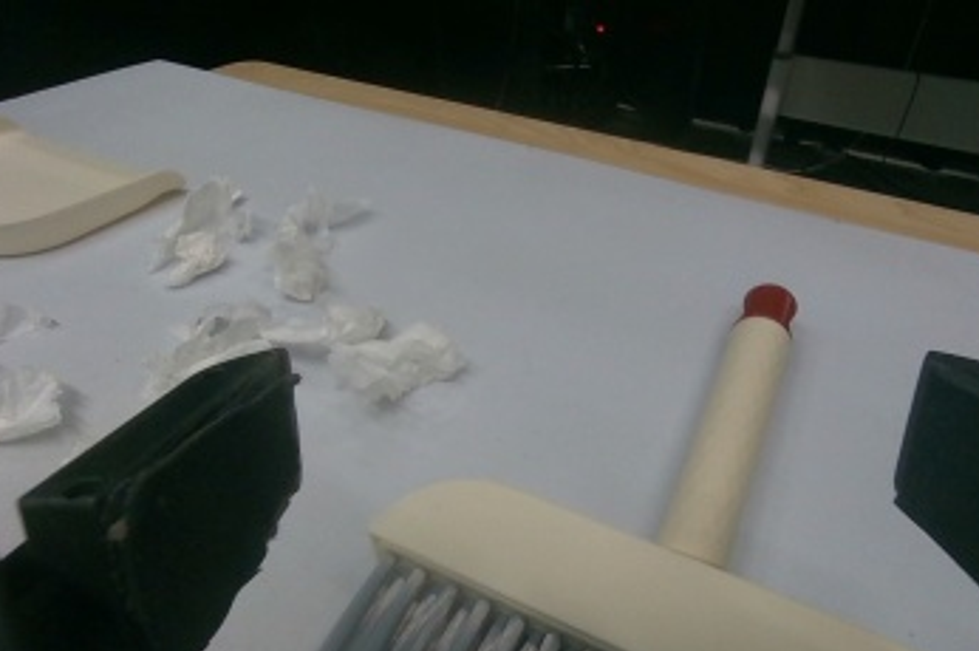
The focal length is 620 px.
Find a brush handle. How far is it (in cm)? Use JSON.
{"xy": [720, 462], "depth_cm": 20.2}
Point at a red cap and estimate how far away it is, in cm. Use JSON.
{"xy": [771, 304], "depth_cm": 24.9}
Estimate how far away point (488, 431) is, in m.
0.220
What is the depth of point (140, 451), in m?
0.061
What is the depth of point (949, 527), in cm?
7.8
